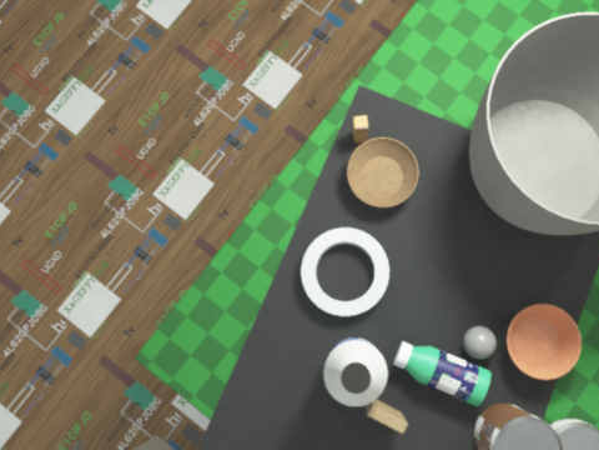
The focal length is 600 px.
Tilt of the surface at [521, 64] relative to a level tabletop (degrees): 85
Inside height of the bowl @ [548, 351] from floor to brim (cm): 3.3
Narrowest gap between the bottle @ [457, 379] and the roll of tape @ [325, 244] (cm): 5.7
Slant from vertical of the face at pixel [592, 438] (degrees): 88
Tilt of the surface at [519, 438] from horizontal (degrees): 0
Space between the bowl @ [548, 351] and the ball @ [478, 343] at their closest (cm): 1.4
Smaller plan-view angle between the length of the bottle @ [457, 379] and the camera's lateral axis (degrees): 23
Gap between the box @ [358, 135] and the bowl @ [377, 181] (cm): 0.8
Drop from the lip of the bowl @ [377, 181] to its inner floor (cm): 2.7
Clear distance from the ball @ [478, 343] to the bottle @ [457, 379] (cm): 0.8
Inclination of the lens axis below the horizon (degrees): 80
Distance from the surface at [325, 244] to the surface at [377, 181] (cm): 11.0
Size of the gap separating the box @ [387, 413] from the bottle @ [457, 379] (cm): 4.4
